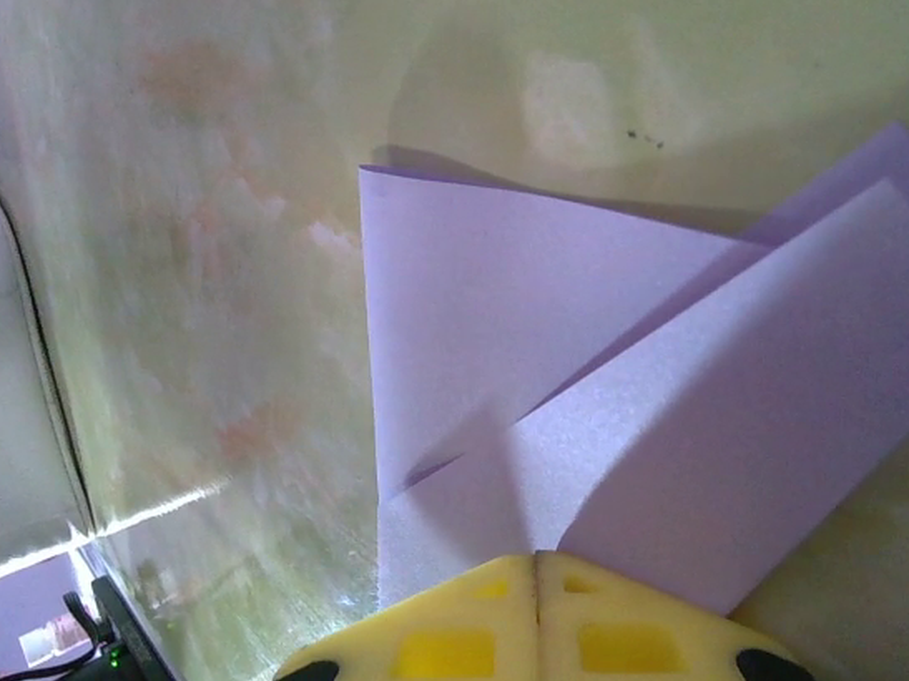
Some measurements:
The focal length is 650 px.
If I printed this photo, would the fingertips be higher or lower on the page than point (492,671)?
higher
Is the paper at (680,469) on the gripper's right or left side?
right
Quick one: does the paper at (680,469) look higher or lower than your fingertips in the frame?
higher
